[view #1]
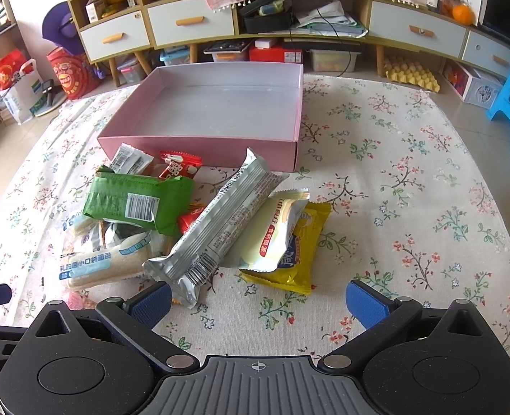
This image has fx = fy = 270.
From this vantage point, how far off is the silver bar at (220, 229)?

19.6 centimeters

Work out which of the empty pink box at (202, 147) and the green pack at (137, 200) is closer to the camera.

the green pack

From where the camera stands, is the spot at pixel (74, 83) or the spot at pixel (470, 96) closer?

the spot at pixel (470, 96)

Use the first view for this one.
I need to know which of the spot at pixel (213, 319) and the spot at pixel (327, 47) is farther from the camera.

the spot at pixel (327, 47)

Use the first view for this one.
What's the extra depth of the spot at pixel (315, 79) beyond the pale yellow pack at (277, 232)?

21.4 centimeters

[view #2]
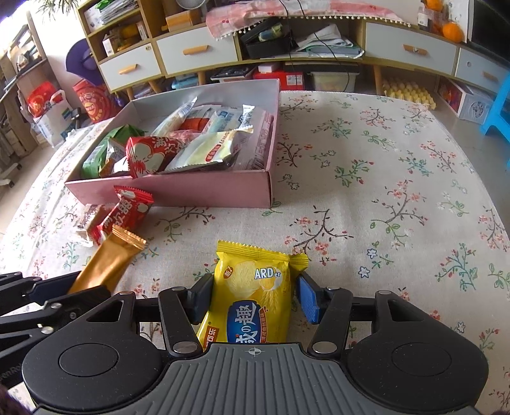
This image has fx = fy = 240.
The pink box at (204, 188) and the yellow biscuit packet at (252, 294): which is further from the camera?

the pink box

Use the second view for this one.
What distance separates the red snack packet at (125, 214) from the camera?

19.1 centimeters

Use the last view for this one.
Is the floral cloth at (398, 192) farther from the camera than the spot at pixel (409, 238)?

yes

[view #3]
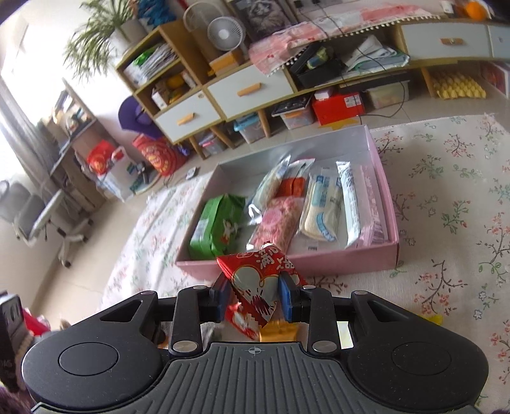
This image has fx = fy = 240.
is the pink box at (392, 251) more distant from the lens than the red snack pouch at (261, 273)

yes

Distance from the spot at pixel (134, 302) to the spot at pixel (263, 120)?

113.5 centimeters

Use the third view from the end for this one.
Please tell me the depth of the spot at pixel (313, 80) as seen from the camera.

41.7 centimeters

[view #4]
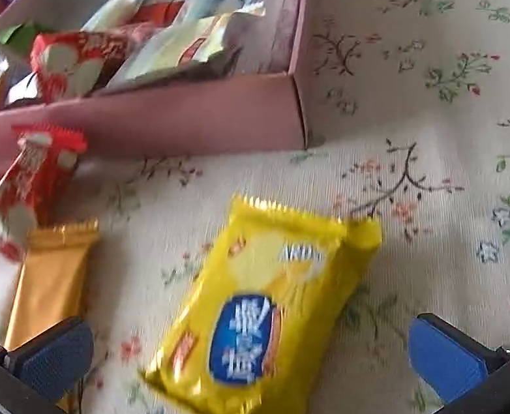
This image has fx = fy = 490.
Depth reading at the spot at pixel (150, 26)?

28.6 centimeters

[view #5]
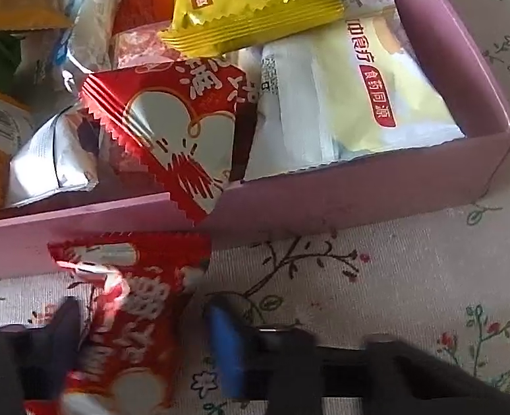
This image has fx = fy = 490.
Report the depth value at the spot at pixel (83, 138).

15.1 centimeters

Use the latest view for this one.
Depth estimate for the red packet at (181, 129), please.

13.0 centimeters

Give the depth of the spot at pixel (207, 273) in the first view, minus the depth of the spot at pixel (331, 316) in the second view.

11.6 centimeters

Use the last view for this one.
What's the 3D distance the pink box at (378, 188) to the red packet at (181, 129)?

6.5 centimeters

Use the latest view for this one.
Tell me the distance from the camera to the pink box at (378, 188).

15.2 centimeters

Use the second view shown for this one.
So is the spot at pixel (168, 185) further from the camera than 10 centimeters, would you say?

yes

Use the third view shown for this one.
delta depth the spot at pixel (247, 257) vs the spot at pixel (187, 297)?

4.6 centimeters

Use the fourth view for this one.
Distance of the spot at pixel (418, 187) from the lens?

19.7 centimeters

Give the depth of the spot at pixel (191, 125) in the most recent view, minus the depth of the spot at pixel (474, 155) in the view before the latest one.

-6.6 centimeters

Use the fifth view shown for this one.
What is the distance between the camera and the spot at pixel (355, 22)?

16.5 centimeters

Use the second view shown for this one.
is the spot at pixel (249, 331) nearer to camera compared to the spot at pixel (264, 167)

yes

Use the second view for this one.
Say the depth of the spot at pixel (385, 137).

25.1 centimeters

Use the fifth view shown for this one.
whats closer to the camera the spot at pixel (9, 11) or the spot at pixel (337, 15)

the spot at pixel (337, 15)

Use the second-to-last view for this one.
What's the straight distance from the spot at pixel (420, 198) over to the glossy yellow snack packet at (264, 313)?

8.4 centimeters

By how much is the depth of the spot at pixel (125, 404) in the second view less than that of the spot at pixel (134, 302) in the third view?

4.5 centimeters

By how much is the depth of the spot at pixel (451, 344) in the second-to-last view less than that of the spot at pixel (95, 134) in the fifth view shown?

5.4 centimeters

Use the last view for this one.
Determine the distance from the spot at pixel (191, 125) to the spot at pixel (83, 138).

4.2 centimeters

